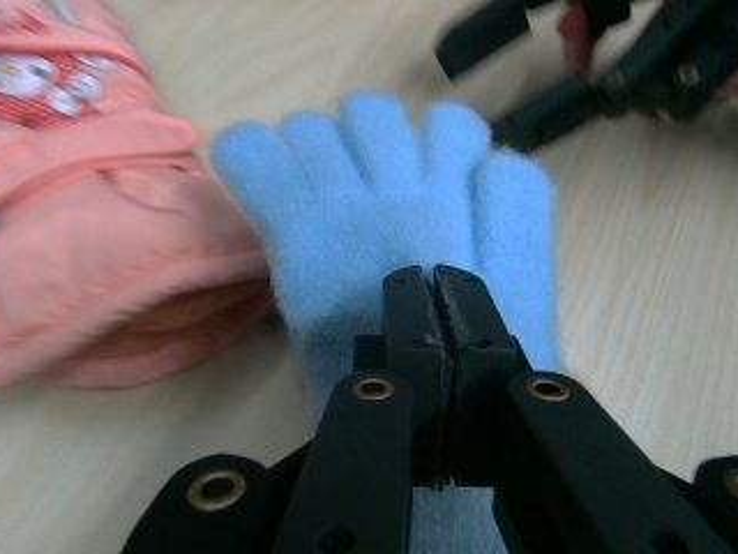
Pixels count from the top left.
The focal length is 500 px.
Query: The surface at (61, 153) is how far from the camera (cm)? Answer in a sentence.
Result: From where the picture was taken, the surface at (61, 153) is about 14.2 centimetres away.
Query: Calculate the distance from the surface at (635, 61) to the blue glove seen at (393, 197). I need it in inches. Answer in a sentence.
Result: In the real scene, the surface at (635, 61) and the blue glove seen at (393, 197) are separated by 4.2 inches, point to point.
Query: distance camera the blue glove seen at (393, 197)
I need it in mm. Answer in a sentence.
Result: Looking through the camera, the blue glove seen at (393, 197) is about 138 millimetres away.
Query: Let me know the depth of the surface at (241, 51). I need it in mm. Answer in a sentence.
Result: The surface at (241, 51) appears at a camera distance of 240 millimetres.
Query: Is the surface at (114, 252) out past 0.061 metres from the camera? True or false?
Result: True.
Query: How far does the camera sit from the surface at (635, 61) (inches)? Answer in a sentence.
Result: The camera sees the surface at (635, 61) at a depth of 6.7 inches.
